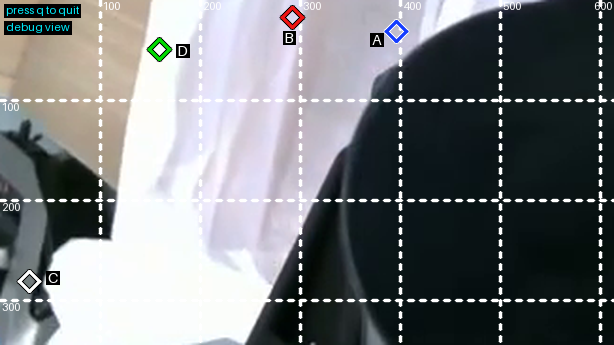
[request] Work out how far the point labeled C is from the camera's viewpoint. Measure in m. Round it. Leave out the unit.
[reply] 1.55
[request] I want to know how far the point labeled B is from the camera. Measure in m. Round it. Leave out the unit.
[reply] 0.38
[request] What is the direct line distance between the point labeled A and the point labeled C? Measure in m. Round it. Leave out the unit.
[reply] 1.40
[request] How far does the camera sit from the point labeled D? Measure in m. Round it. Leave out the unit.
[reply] 0.38
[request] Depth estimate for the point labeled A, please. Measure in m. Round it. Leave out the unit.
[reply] 0.37
